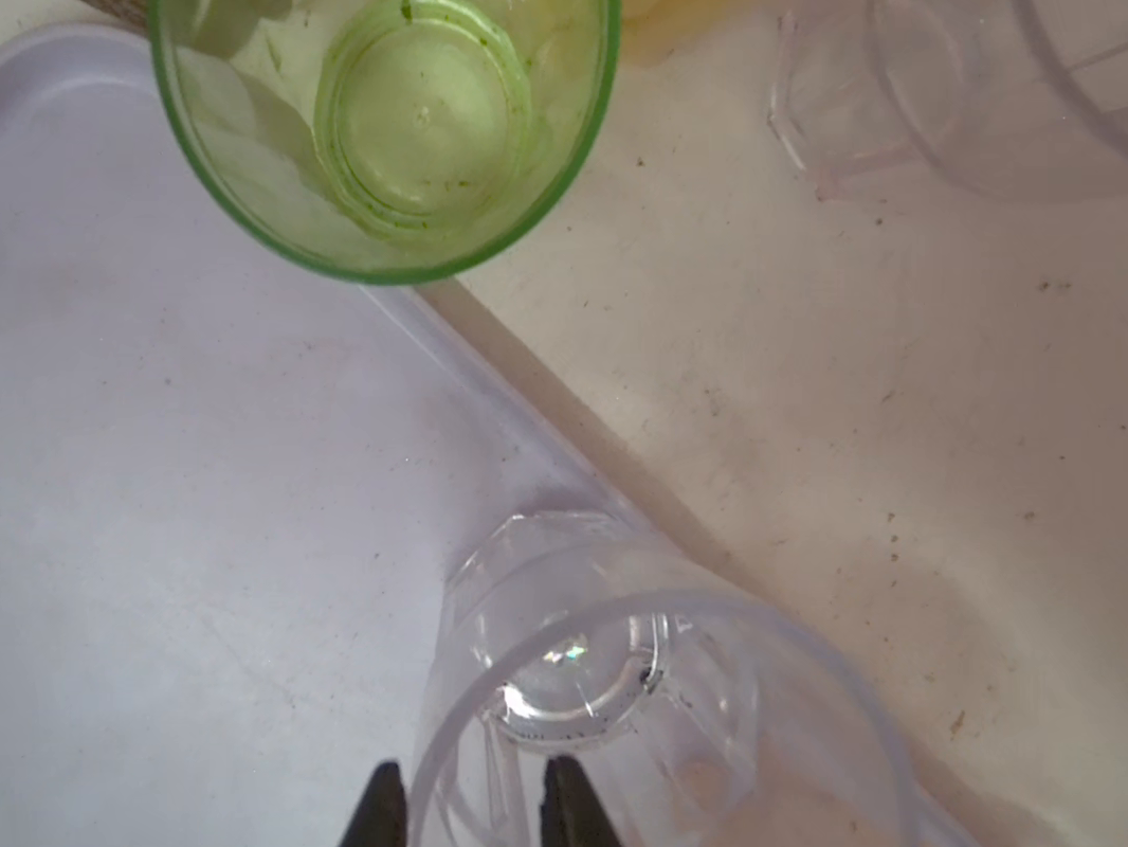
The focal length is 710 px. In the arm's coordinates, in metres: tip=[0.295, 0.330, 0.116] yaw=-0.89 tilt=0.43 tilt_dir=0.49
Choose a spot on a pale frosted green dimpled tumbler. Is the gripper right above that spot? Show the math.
Pale frosted green dimpled tumbler: at (459, 28)
Where the gripper would land: (445, 572)
Error right in the image ≈ 0.002 m
Error up in the image ≈ 0.135 m
Image right, in the arm's axes = (cos(yaw), sin(yaw)) = (cos(-0.89), sin(-0.89)) = (0.629, -0.777)
Image up, in the arm's axes = (-sin(yaw), cos(yaw)) = (0.777, 0.629)
Move = error right × image right + error up × image up = 0.002 × (0.629, -0.777) + 0.135 × (0.777, 0.629) = (0.106, 0.083) m
Target = tip + move = (0.295, 0.330) + (0.106, 0.083) = (0.401, 0.413) m
Length of the move = √(0.106² + 0.083²) = 0.135 m
Lined up (within 0.02 m)? 0.135 ≥ 0.02, so no
